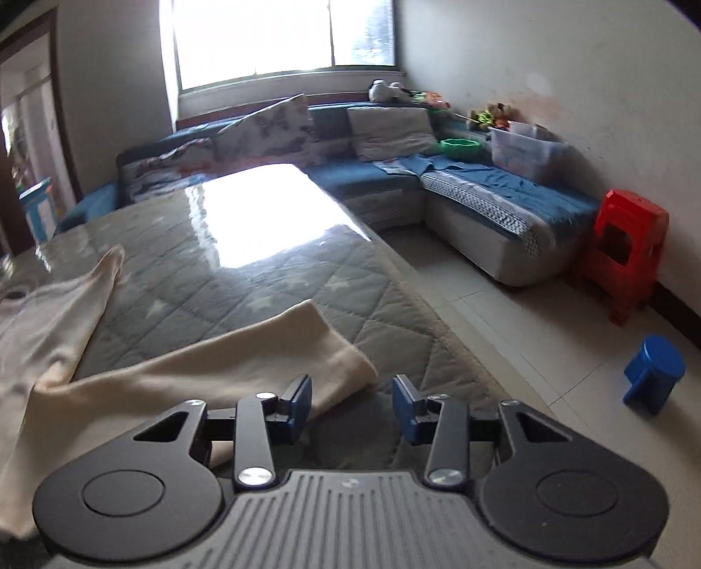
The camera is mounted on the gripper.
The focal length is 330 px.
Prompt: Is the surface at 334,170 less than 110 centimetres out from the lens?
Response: no

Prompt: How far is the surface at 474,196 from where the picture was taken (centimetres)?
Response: Roughly 133.0 centimetres from the viewpoint.

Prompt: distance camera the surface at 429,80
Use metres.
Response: Depth: 2.258 metres.

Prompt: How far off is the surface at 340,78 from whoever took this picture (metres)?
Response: That's 2.363 metres.

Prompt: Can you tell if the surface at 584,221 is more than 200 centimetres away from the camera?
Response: no

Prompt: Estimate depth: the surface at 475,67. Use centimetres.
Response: 174.8 centimetres or so.

